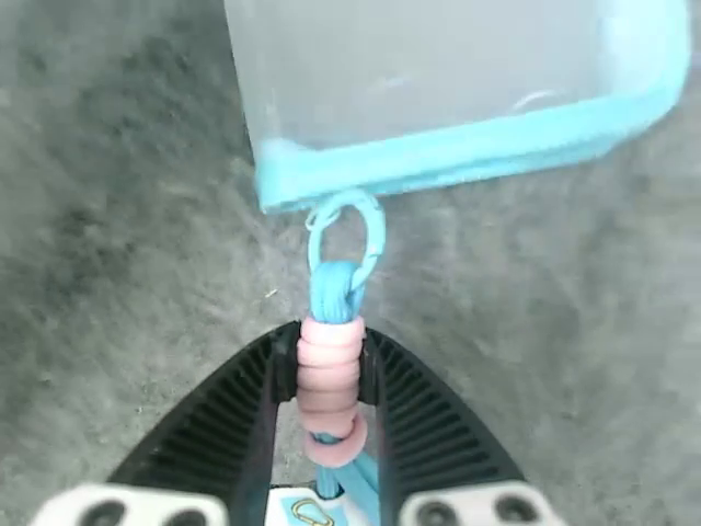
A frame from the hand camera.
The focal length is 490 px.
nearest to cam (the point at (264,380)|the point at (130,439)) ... the point at (264,380)
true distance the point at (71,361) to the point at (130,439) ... 33 millimetres
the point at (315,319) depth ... 129 millimetres
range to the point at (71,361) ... 166 millimetres
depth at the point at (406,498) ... 80 millimetres
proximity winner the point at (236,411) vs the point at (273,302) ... the point at (236,411)
